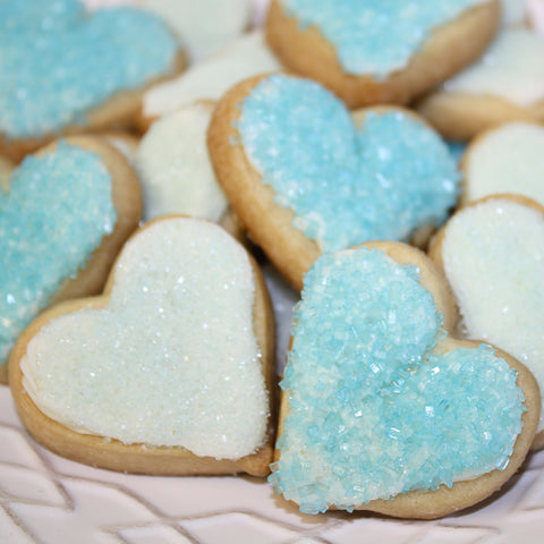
Let me check the distance from the heart-shaped cookie seen at (393, 394) to the white heart cookie seen at (155, 360). (Unit: centimeters) Digits only.
4.8
what depth is the spot at (48, 456) at
(Unit: centimeters) Digits only.
21.7
Report the depth value at the white heart cookie seen at (155, 360). (Unit: centimeters) Digits only.
21.3
From where this photo was taken, how far away is the heart-shaped cookie seen at (393, 394), in centimeters? Digits only.
20.0
distance camera the spot at (359, 181)
(Unit: centimeters) Digits only.
23.4
What's the camera's distance to the spot at (345, 186), in centimeters? Digits only.
23.2
how far between the spot at (345, 186) and the spot at (359, 181)
(Unit: centimeters) Digits only.
0.4
